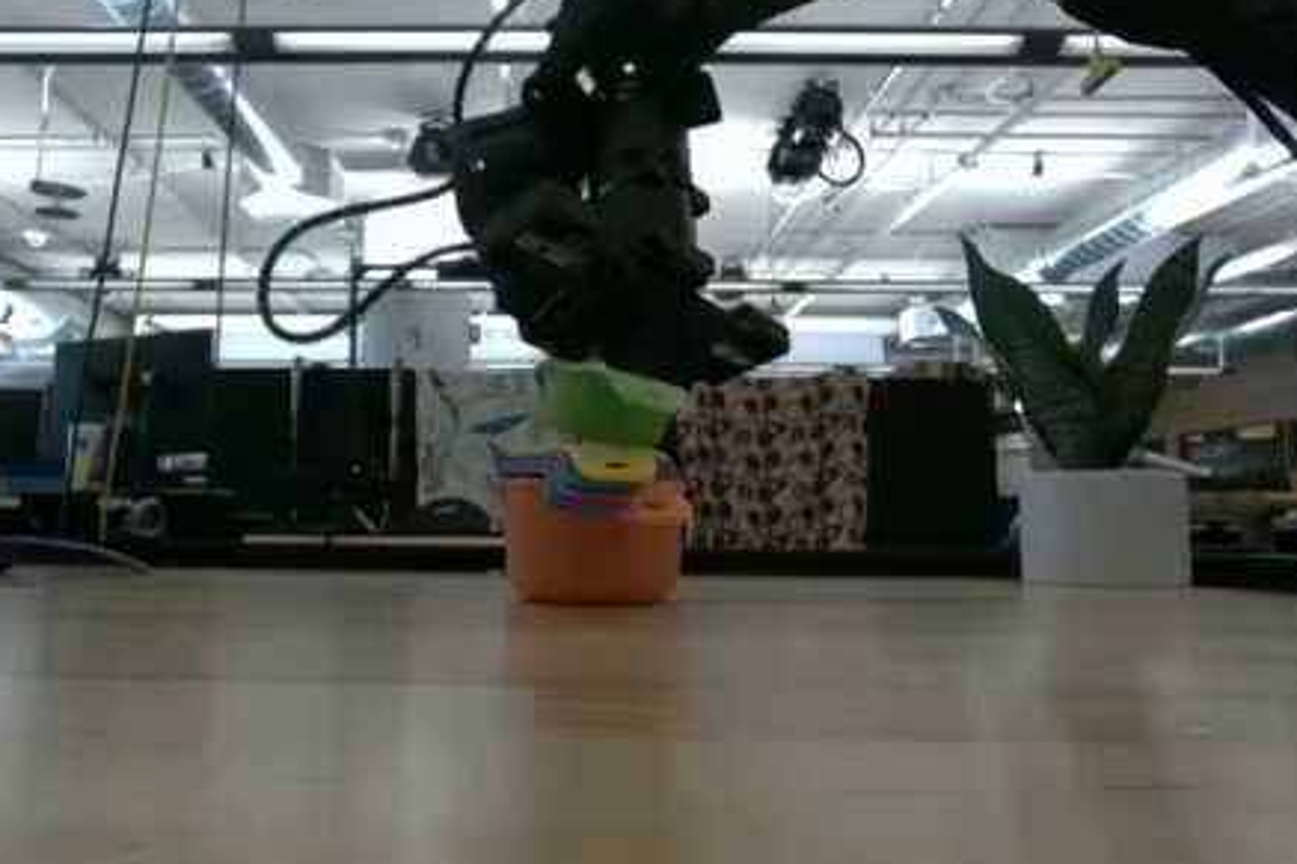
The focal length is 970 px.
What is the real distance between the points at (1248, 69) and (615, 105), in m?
0.294
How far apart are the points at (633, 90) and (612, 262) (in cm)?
11.9
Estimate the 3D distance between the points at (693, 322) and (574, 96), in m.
0.160
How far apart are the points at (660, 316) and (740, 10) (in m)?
0.195
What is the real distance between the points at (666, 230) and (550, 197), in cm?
8.1
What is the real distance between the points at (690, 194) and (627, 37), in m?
0.093
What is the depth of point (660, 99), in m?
0.518
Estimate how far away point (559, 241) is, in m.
0.451
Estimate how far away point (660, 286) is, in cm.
45.2
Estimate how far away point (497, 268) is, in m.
0.459
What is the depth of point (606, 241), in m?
0.481
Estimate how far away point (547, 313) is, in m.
0.525
